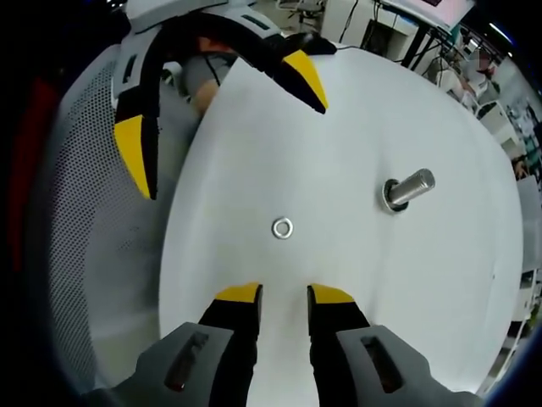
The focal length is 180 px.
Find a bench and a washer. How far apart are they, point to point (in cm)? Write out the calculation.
Bench: at (356, 102), depth: about 20.6 cm
Washer: at (282, 227), depth: about 16.4 cm
Offset in the image plane: about 19.9 cm
Depth offset = 20.6 - 16.4 = 4.2 cm
Total distance = sqrt(offset in the image plane^2 + depth offset^2) = sqrt(19.9^2 + 4.2^2) = 20.3 cm
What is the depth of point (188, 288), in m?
0.15
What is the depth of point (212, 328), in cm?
6.1
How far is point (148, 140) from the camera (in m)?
0.08
